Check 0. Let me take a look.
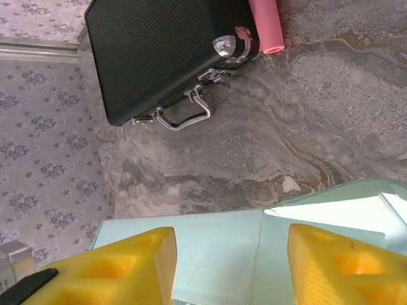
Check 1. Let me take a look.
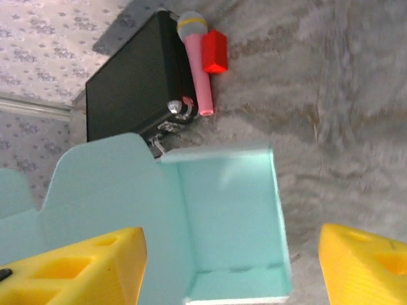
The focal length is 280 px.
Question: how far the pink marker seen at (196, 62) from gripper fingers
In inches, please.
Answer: 15.4in

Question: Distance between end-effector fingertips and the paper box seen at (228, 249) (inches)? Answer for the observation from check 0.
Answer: 2.0in

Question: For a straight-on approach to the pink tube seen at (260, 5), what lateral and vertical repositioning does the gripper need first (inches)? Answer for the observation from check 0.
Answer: right by 1.2in, up by 2.8in

